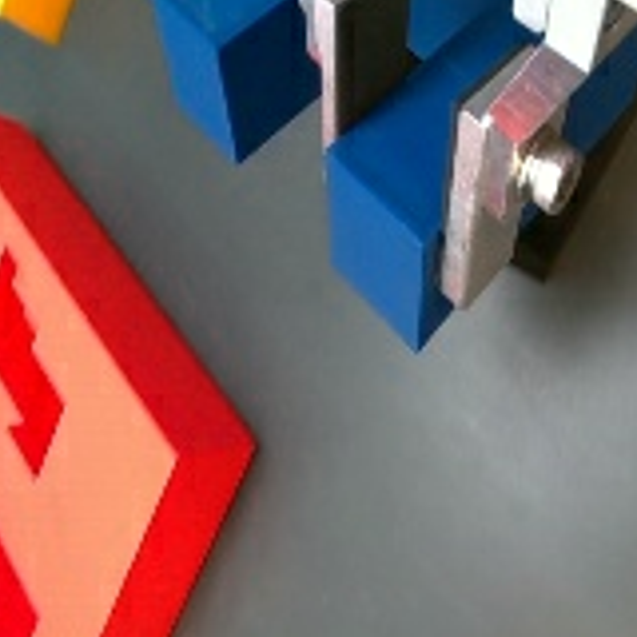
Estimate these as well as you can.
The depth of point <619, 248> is 8.3 in.
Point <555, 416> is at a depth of 8.7 in.
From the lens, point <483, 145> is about 4.5 in away.
